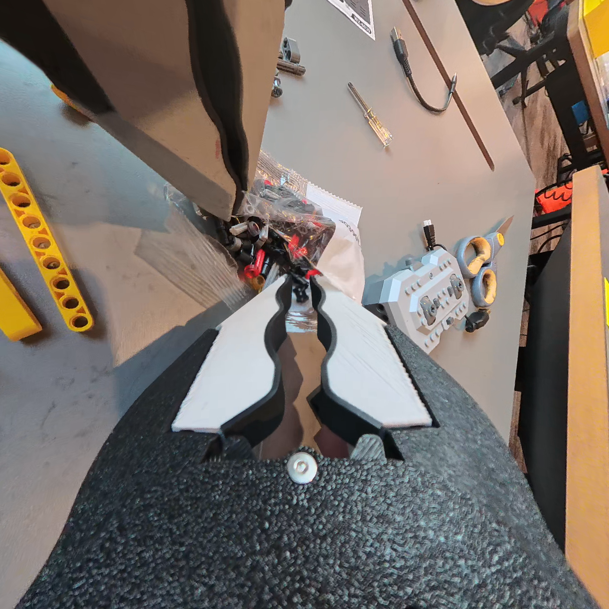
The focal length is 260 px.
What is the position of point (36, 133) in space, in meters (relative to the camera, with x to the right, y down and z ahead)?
(-0.109, -0.070, 0.105)

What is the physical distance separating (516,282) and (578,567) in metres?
0.322

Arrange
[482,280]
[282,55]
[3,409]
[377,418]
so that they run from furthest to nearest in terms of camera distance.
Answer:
[482,280] > [282,55] > [3,409] > [377,418]

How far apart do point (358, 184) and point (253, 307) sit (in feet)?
0.528

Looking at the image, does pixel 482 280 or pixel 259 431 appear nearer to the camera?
pixel 259 431

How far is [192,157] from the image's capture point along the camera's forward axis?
0.232ft

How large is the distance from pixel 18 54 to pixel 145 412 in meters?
0.155

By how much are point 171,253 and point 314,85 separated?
17.7 cm

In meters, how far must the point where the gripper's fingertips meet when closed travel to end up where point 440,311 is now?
0.112

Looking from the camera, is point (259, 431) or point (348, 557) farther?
point (259, 431)

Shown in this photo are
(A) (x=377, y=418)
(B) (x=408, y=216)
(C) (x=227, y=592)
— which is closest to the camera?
(C) (x=227, y=592)

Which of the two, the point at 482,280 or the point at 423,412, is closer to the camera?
the point at 423,412

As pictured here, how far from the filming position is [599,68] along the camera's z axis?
45.91 inches

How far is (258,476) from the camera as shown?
0.165ft

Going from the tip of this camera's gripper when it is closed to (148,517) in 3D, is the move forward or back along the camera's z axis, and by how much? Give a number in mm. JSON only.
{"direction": "back", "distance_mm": 108}

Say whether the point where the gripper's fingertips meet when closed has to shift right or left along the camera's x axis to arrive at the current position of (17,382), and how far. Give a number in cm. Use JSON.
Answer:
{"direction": "left", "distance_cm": 10.4}

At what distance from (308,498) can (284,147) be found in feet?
0.631

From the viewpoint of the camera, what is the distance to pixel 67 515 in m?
0.096

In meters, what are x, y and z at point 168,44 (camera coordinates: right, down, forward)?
(-0.027, -0.052, 0.051)

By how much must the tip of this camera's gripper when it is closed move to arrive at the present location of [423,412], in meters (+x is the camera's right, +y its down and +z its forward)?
(0.032, 0.042, -0.086)

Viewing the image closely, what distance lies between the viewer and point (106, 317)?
11.0 cm

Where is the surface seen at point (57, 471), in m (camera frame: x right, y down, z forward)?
(-0.093, 0.063, 0.096)

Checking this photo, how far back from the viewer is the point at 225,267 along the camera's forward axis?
142mm

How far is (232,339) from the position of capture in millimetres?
90

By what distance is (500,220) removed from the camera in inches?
15.06

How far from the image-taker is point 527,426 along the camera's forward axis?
337 mm

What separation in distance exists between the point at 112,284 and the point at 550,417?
46.6 cm
